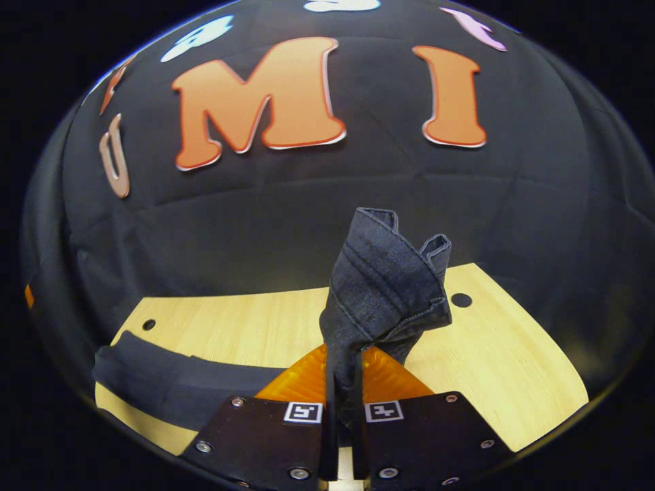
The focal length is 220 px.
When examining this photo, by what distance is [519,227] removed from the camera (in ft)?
1.498

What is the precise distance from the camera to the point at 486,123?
304mm

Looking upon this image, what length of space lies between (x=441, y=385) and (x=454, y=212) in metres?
0.414

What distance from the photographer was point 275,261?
0.506 metres

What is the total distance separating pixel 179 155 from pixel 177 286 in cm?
44.3

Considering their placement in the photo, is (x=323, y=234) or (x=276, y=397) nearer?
(x=276, y=397)

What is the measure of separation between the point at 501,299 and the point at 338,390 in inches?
21.77

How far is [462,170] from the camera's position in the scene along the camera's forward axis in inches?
14.84

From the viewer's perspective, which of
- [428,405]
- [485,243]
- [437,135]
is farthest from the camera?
[485,243]

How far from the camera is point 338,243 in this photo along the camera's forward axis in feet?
1.576

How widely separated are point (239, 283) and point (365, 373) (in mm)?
524

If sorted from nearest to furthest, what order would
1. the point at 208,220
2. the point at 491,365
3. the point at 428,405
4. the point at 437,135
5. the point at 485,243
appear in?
the point at 428,405
the point at 491,365
the point at 437,135
the point at 208,220
the point at 485,243

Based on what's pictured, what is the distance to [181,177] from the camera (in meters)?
0.381

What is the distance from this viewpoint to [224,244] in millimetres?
478

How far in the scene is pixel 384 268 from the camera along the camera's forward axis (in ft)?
0.302

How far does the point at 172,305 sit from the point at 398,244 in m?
0.714

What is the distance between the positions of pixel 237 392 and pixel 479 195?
67.7 centimetres

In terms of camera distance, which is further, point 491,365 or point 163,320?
point 163,320

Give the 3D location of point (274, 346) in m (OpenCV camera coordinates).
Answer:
(-0.109, 0.230, 0.387)

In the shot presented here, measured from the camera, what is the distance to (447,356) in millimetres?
304

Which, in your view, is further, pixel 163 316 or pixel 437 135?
pixel 163 316

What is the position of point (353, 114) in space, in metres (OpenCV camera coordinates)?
(0.043, -0.264, 0.321)

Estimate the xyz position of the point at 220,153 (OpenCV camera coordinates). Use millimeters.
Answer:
(-212, -206, 356)
